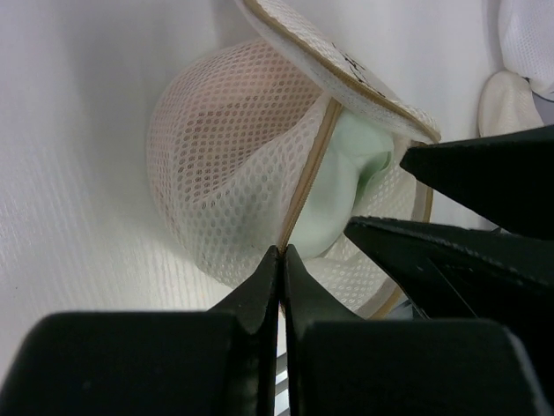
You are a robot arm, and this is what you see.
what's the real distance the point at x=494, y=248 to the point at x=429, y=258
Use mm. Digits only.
20
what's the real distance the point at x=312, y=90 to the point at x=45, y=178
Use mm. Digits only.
155
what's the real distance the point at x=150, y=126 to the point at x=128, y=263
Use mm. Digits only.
89
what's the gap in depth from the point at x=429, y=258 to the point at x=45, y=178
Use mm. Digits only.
86
